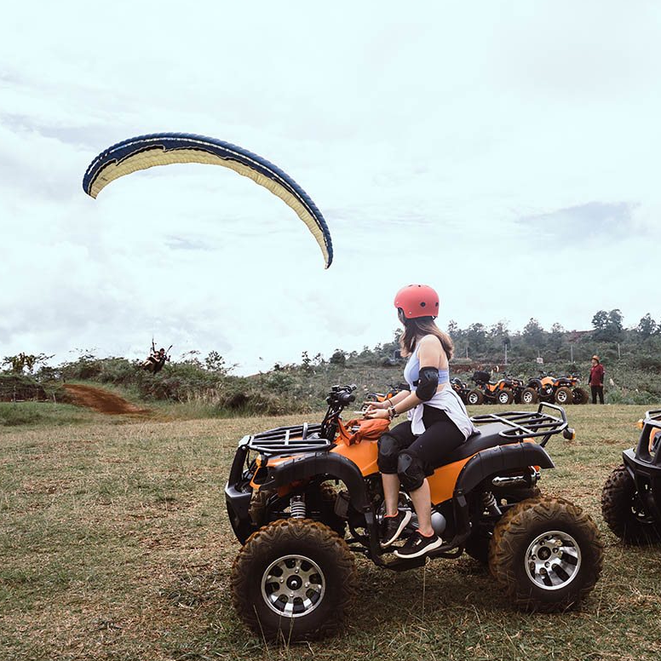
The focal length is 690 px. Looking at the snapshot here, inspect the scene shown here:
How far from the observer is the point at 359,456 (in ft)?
14.9

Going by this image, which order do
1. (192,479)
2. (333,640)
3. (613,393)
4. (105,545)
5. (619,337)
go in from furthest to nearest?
(619,337) → (613,393) → (192,479) → (105,545) → (333,640)

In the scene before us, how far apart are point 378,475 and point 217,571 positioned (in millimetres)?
1808

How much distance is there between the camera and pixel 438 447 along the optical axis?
4420 millimetres

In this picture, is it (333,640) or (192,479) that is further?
(192,479)

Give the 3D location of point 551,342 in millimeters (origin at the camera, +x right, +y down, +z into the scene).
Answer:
(15946, 897, 49614)

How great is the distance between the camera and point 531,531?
14.5ft

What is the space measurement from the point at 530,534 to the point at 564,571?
379mm

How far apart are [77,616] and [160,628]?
2.23 ft

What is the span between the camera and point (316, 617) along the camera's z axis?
13.7 ft

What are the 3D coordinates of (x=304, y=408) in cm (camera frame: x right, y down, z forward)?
(-79, 237, 2088)

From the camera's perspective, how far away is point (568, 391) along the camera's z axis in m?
21.9

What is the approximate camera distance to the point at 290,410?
66.5 feet

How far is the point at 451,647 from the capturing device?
4.04 metres

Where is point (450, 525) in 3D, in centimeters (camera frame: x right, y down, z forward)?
(80, 131, 462)

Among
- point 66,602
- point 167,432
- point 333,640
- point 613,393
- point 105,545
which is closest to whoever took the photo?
point 333,640

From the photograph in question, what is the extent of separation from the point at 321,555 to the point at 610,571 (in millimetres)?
2447

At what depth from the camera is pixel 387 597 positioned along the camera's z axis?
4858 millimetres

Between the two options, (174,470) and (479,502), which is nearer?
(479,502)

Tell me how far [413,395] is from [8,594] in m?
3.40

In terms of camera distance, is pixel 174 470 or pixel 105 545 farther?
pixel 174 470

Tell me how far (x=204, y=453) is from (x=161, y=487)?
247 cm

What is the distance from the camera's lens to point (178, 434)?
1361cm
